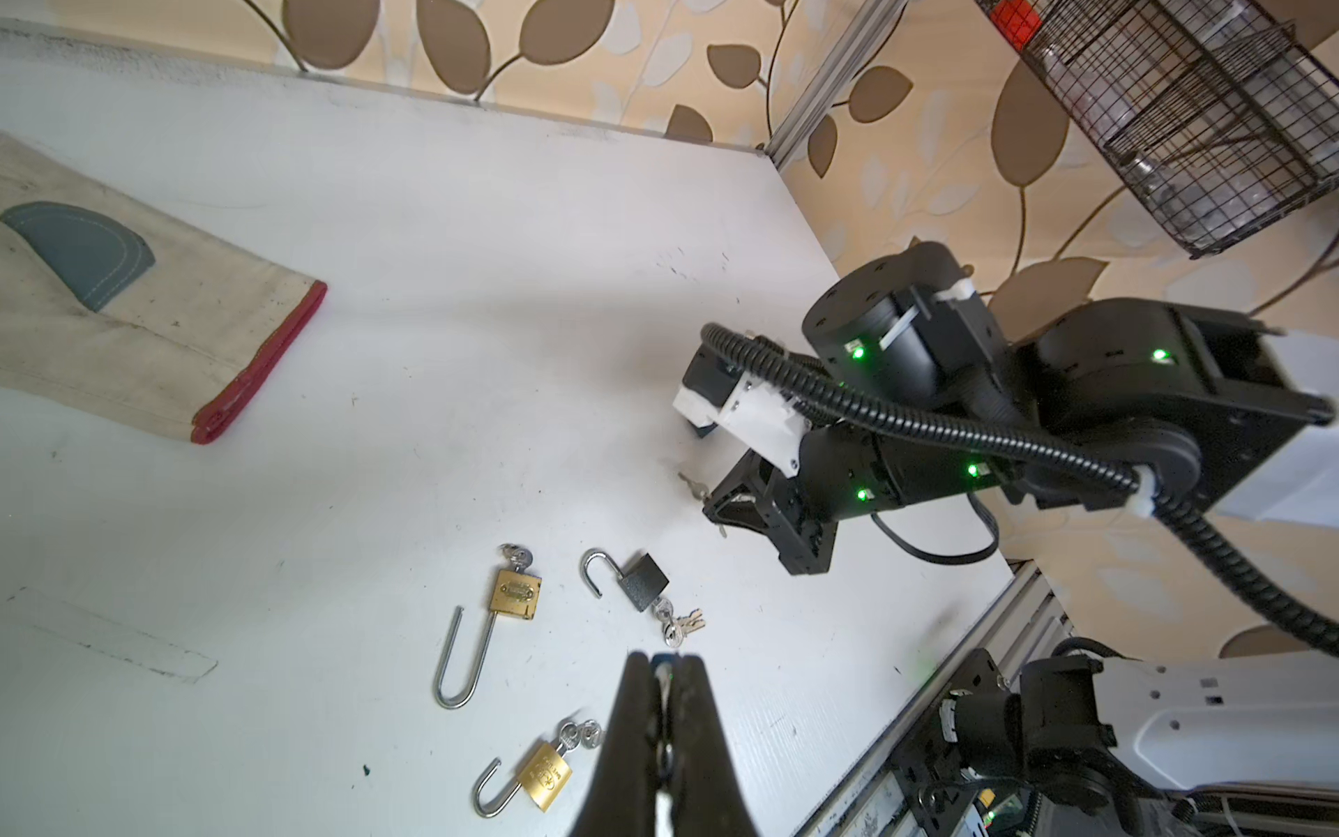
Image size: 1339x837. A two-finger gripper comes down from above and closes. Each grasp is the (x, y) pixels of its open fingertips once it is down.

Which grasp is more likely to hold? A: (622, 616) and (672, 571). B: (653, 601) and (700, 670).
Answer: A

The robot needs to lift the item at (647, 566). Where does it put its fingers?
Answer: [[622, 556], [662, 609]]

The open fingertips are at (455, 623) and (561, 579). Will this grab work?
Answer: Yes

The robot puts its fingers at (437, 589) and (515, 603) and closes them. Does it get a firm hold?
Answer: No

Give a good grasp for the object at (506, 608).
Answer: [[472, 601], [547, 613]]

